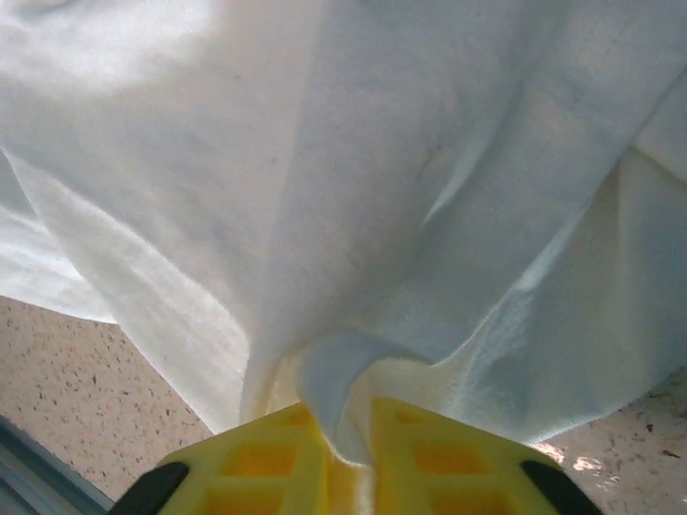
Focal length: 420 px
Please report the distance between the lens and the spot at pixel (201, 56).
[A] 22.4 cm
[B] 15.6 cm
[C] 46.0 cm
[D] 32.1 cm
B

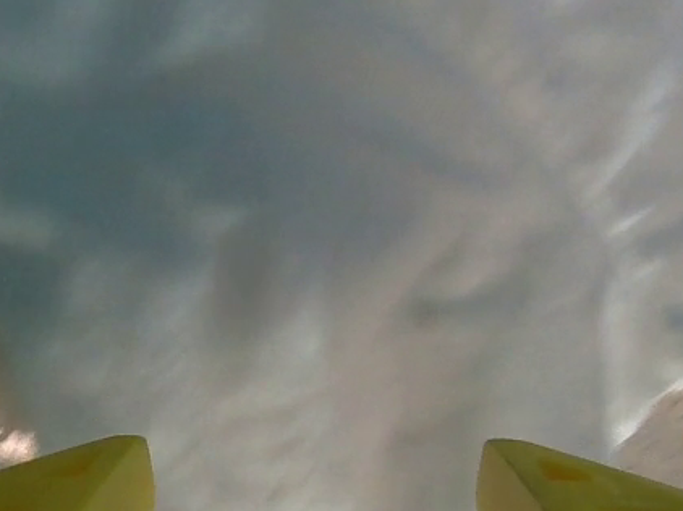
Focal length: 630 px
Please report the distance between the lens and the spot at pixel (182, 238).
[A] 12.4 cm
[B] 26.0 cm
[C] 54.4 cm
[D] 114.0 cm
A

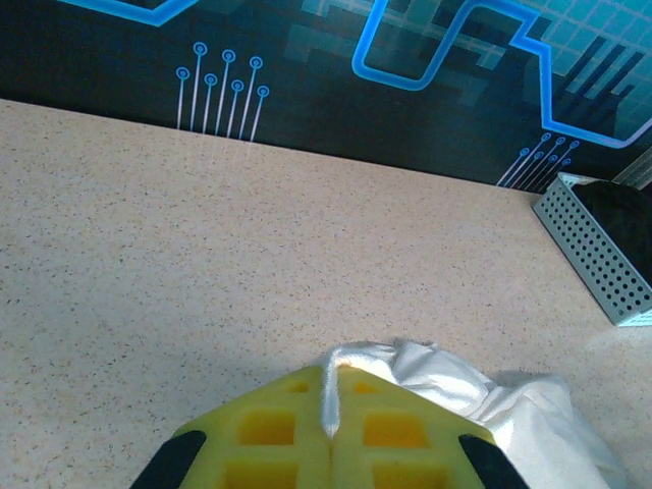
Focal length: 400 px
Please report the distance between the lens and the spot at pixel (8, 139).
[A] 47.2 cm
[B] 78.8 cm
A

